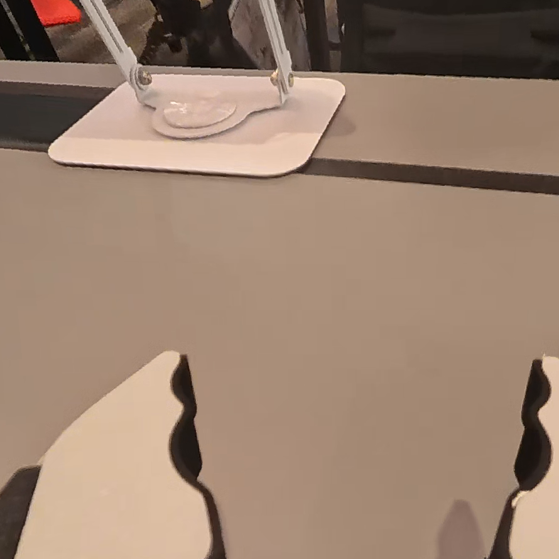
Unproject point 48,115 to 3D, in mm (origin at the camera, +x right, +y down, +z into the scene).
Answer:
(-204, -138, 557)

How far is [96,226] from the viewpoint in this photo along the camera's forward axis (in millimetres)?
395

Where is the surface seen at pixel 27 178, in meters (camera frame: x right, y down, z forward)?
(-0.192, -0.069, 0.468)

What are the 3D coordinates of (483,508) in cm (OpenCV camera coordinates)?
(8.4, 9.4, 18.2)

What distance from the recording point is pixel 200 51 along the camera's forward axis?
278.2cm

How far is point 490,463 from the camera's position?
19.6 cm

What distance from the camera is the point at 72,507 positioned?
0.079 m

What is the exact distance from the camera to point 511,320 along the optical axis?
257mm

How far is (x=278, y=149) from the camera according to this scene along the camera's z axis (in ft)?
1.415

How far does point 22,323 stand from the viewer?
12.94 inches

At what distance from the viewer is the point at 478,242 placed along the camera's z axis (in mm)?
311

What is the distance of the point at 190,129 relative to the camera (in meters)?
0.472
